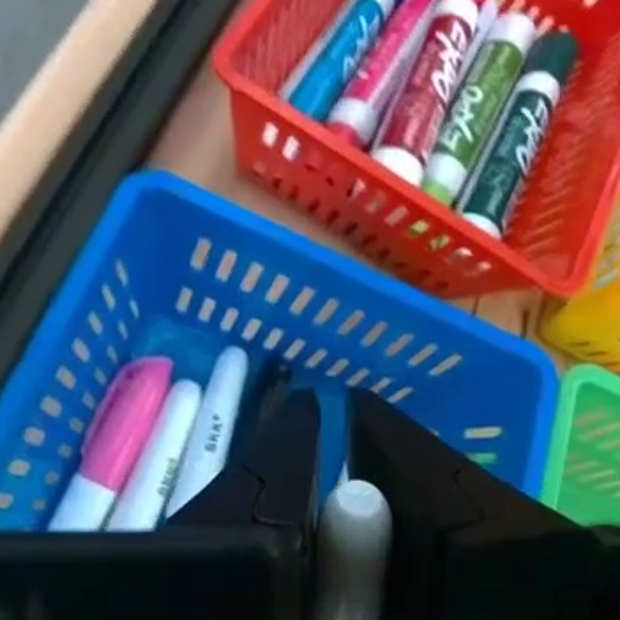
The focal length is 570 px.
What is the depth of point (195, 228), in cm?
13.5
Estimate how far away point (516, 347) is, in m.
0.139
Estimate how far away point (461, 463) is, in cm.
7.4
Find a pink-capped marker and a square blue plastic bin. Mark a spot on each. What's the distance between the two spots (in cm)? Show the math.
Pink-capped marker: pixel (112, 446), depth ~ 14.8 cm
Square blue plastic bin: pixel (195, 278), depth ~ 15.3 cm
Offset in the image plane ~ 4.9 cm
Depth offset = 15.3 - 14.8 = 0.5 cm
Straight-line distance = sqrt(offset in the image plane**2 + depth offset**2) = sqrt(4.9**2 + 0.5**2) = 4.9 cm
